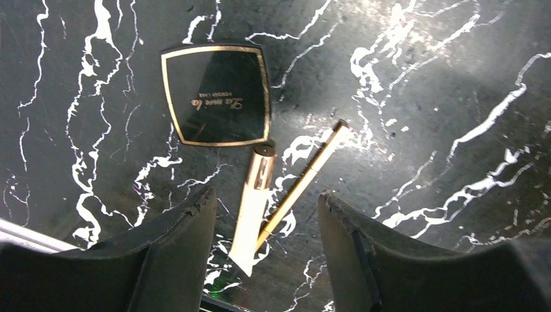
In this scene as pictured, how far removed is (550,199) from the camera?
217mm

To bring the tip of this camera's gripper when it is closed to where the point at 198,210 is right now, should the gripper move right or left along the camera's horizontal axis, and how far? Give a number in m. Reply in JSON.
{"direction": "left", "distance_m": 0.026}

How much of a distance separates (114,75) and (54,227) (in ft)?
0.586

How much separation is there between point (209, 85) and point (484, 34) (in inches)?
6.47

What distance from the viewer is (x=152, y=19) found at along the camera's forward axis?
0.169 m

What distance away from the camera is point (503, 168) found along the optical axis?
0.674 feet

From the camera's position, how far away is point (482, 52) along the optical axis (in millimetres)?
167

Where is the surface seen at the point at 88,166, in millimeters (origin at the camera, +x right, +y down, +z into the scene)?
(-150, 7, 228)

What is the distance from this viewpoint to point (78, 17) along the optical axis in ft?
0.561

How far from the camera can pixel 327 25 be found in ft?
0.541

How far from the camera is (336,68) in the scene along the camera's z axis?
0.177m

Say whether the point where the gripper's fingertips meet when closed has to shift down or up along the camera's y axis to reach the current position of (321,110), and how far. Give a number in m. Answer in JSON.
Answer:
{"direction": "up", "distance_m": 0.050}

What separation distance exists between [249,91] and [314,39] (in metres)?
0.051

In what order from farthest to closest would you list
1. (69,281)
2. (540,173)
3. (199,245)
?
(540,173) → (199,245) → (69,281)

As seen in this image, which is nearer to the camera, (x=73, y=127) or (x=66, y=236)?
(x=73, y=127)

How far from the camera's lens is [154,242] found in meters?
0.076

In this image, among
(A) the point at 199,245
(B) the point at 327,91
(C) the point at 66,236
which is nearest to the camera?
(A) the point at 199,245

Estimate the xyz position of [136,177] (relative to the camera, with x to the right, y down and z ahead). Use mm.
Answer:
(-111, 16, 231)

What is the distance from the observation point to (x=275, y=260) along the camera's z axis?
0.889ft

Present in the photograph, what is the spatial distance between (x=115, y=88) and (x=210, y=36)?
0.078 metres

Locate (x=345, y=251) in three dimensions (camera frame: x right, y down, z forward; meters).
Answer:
(0.025, 0.030, 0.092)

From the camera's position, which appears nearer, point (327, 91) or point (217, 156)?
point (327, 91)

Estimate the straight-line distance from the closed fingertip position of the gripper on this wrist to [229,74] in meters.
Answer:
0.072

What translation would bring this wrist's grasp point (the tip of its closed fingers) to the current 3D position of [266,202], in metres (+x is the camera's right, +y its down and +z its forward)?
(-0.001, 0.019, 0.084)

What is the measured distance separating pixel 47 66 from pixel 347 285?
226 millimetres

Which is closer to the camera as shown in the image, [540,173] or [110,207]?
[540,173]

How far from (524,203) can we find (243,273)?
25.1 centimetres
